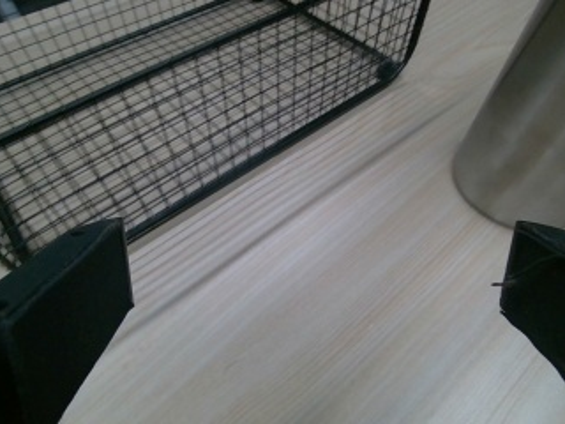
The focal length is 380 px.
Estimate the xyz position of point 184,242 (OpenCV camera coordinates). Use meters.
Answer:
(-0.061, 0.019, 0.239)

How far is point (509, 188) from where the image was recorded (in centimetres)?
23.0

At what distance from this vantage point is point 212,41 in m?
0.18

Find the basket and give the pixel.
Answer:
[154, 113]

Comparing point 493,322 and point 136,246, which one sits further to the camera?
point 136,246

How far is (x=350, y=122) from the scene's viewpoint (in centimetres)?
30.3

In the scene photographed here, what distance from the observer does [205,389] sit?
191mm

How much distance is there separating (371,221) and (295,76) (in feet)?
0.51

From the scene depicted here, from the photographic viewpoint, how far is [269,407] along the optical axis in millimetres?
186

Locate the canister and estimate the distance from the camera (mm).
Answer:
(560, 113), 192 mm

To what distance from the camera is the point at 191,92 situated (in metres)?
0.32

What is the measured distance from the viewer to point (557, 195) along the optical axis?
0.724 feet

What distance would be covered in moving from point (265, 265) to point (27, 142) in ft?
0.68

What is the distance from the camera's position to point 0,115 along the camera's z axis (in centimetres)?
30.3

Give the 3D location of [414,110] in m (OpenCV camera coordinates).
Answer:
(0.108, -0.083, 0.313)

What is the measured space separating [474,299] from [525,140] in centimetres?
9.3

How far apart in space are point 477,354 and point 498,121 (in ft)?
0.43

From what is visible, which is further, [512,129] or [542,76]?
[512,129]

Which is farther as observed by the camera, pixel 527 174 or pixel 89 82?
pixel 89 82
